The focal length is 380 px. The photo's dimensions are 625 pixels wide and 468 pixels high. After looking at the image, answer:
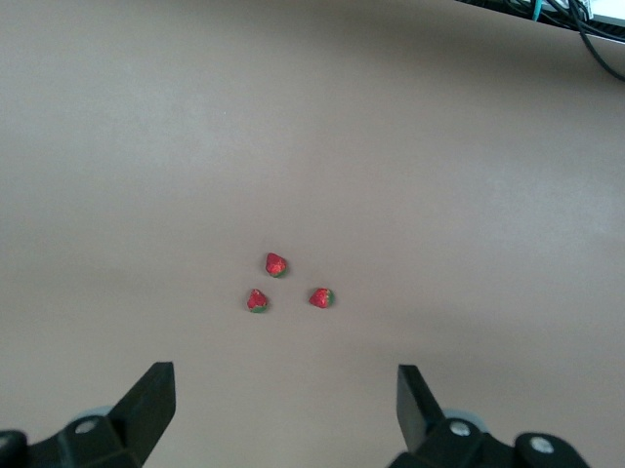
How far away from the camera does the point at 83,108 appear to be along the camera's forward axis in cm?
59.2

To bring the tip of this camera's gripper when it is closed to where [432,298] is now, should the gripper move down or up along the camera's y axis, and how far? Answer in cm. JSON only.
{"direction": "down", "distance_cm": 4.3}

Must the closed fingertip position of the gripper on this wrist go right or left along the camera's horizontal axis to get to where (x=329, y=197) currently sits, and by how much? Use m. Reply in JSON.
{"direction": "right", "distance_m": 0.034}

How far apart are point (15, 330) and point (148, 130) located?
40.5 centimetres

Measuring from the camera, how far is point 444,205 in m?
0.60

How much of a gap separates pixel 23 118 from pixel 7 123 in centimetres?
2.8

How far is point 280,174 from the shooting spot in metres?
0.60

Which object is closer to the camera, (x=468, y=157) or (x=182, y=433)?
(x=468, y=157)

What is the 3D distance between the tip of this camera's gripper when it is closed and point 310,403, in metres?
0.52

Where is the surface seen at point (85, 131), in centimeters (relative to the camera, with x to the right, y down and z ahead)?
(-36.5, -16.6, 59.6)

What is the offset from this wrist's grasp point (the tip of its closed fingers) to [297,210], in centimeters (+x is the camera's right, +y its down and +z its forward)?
(-1.7, -10.0, 43.9)

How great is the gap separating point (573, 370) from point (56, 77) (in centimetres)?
96.0

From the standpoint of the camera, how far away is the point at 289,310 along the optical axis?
61.8 cm

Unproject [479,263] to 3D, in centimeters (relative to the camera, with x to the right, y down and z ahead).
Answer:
(26.5, 4.5, 60.5)

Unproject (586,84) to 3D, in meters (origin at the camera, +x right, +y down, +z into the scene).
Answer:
(0.417, -0.233, 0.575)

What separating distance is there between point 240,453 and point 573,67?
82.1 cm

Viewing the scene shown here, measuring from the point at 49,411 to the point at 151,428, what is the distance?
0.69m

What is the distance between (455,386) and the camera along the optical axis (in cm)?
62.4

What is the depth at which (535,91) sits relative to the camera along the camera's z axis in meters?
0.58

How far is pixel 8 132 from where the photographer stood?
0.60 metres

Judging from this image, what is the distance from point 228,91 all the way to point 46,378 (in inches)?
22.34

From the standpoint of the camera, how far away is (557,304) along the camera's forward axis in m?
0.61

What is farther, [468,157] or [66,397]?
[66,397]

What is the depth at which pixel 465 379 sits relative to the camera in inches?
24.50
